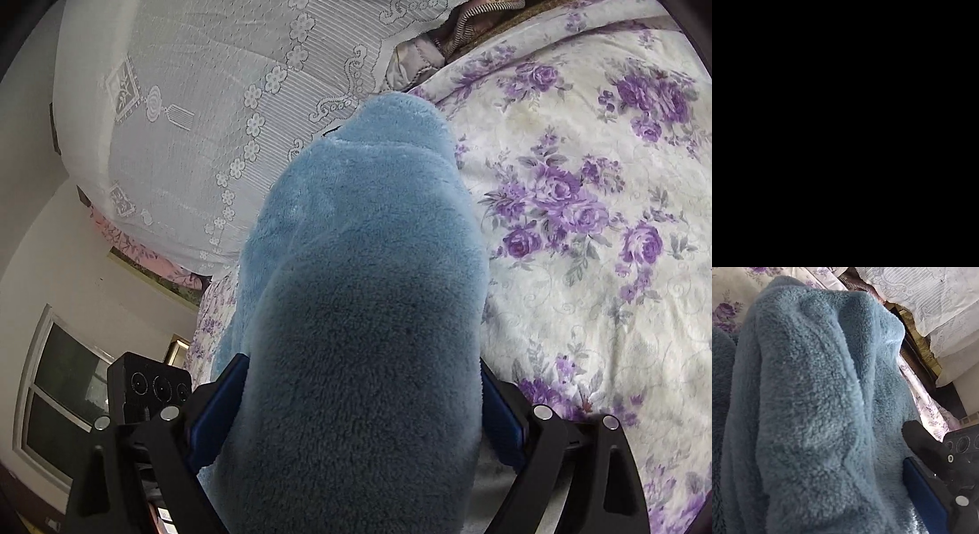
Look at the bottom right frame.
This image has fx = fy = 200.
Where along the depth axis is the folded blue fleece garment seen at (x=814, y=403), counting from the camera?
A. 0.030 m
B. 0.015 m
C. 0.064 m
C
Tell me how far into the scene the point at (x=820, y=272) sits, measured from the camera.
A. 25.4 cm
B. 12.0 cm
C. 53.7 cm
A
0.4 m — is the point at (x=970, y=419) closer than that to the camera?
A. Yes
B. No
B
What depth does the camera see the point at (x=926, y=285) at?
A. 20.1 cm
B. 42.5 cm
B
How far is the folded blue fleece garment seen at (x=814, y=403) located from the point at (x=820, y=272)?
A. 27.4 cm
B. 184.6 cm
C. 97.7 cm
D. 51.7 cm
A
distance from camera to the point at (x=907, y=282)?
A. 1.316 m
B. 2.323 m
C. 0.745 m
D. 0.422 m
D
